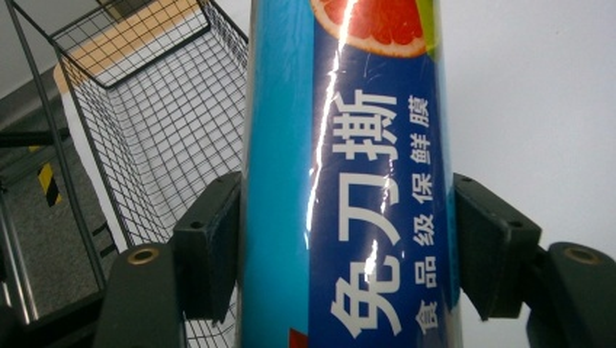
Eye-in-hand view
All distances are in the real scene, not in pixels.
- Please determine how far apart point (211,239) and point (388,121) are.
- 0.047 m
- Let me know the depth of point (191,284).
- 0.071 m
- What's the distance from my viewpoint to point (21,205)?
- 1.215 m
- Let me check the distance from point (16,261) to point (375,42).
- 1.520 m
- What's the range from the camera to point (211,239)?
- 0.069 m
